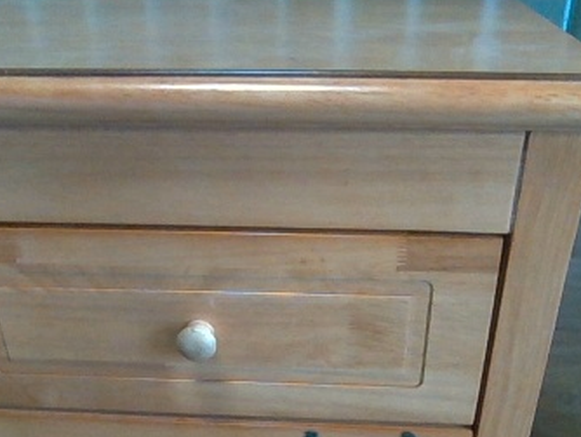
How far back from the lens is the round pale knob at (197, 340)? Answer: approx. 0.424 m
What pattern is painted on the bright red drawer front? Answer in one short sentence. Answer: The drawer front isn't bright red; it is a honey-brown colour with no painted pattern.
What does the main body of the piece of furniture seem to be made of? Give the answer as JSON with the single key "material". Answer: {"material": "wood"}
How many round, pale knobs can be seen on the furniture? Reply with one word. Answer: One
